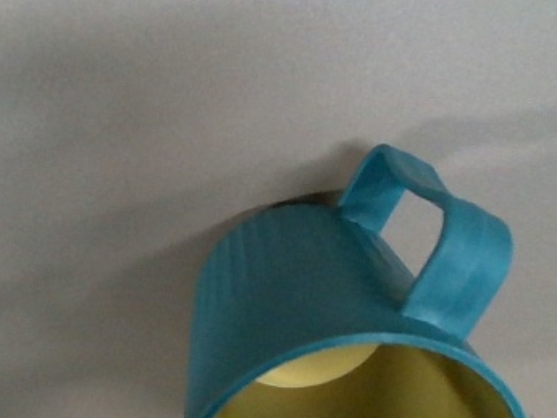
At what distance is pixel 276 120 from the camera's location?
0.210 meters

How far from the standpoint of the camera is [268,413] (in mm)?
200

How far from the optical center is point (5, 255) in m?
0.218

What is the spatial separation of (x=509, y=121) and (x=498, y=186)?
23 mm

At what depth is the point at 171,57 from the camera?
0.655ft

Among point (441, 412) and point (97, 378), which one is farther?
point (97, 378)

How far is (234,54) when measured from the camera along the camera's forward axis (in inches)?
7.92

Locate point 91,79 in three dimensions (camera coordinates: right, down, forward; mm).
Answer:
(-61, -42, 199)

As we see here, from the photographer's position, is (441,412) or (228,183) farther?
(228,183)

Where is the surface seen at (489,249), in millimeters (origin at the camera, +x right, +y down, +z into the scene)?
(43, 8, 132)

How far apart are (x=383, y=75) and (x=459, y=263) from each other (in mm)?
96

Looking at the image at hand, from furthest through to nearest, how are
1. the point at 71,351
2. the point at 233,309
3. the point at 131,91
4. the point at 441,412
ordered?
the point at 71,351
the point at 131,91
the point at 441,412
the point at 233,309

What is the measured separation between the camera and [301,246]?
0.172 metres

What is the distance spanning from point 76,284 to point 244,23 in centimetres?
11.1

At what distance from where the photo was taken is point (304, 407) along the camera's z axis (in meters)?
0.207

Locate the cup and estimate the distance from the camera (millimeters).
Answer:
[355, 372], 216 millimeters

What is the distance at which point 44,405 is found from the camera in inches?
9.57

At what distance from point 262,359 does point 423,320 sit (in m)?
0.035
